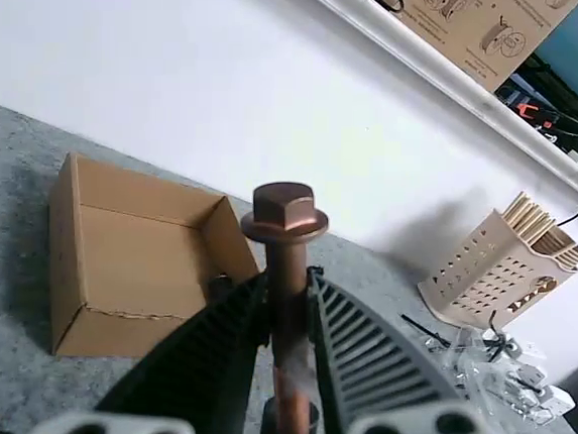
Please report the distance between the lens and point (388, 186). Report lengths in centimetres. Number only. 61.6
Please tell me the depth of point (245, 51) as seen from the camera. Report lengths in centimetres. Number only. 46.2
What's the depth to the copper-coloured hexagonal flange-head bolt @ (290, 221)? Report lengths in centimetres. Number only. 11.1
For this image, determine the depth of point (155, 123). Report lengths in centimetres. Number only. 48.1
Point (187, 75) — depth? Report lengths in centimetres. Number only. 46.0
